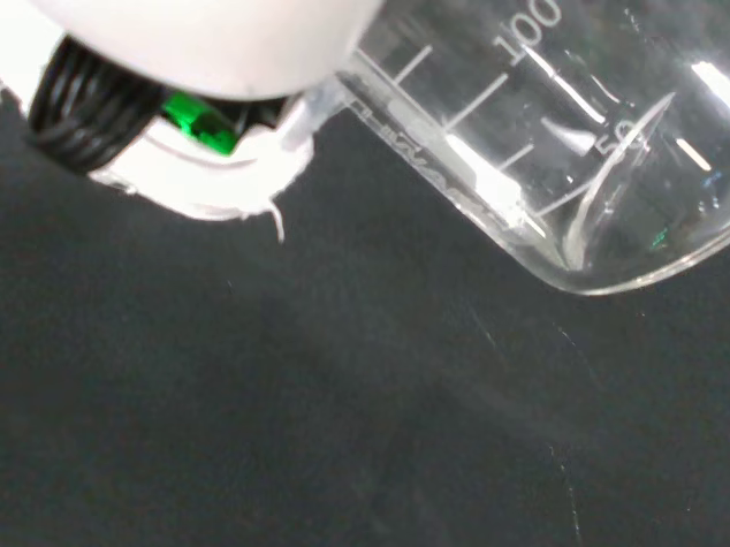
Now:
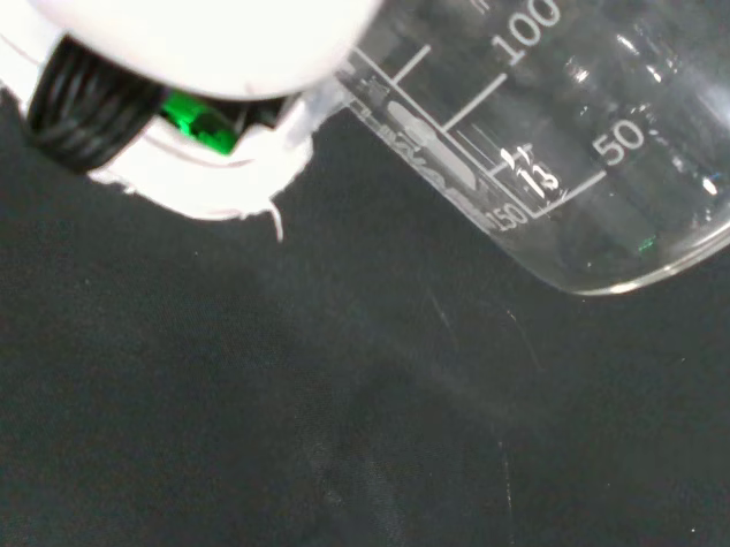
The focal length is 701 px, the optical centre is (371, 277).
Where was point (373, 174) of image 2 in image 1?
[403, 196]
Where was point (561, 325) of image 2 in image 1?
[619, 339]
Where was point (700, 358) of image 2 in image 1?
out of view
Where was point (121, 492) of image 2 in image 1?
[161, 526]
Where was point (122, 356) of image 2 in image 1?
[158, 388]
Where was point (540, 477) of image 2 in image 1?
[610, 503]
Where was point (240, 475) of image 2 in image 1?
[282, 506]
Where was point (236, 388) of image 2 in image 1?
[274, 417]
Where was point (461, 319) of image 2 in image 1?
[507, 337]
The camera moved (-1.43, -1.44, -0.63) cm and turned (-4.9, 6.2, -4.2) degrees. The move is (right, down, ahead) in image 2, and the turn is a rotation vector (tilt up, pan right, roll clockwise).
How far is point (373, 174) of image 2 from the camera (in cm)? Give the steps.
Match in image 1: (403, 196)
Lens distortion: small
With the camera's turn undone = (403, 196) rotated by (4.9, -6.2, 4.2) degrees = (335, 134)
Parallax in y = 134 - 174 = -40 px
Pixels from centre = 134 - 277 = -143 px
Depth = (focal length × move down - pixels from centre × move ahead) / parallax = (701 × (-1.44) - (-143) × (-0.63)) / (-40) = (-1009.44 - 90.09) / (-40) = -1099.53 / (-40) = 27.5 cm
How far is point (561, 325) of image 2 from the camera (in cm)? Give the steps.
Match in image 1: (619, 339)
Lens distortion: small
With the camera's turn undone = (619, 339) rotated by (4.9, -6.2, 4.2) degrees = (533, 293)
Parallax in y = 293 - 325 = -32 px
Pixels from centre = 293 - 277 = 16 px
Depth = (focal length × move down - pixels from centre × move ahead) / parallax = (701 × (-1.44) - 16 × (-0.63)) / (-32) = (-1009.44 - (-10.08)) / (-32) = -999.36 / (-32) = 31.2 cm
